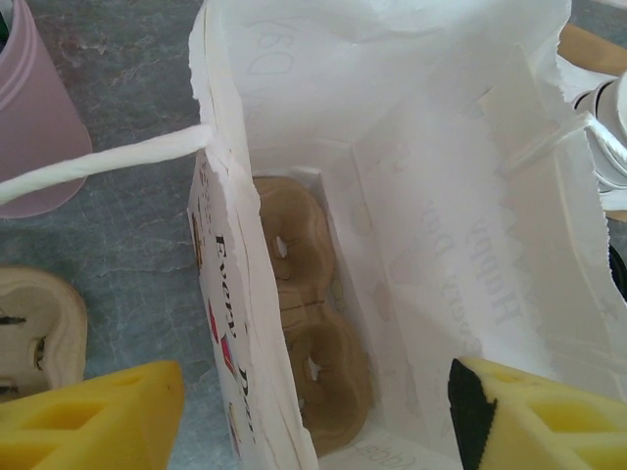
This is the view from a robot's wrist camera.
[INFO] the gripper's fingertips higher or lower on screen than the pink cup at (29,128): lower
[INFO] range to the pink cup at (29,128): 20.9 centimetres
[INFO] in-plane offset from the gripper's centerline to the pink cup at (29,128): 15.6 centimetres left and 3.4 centimetres up
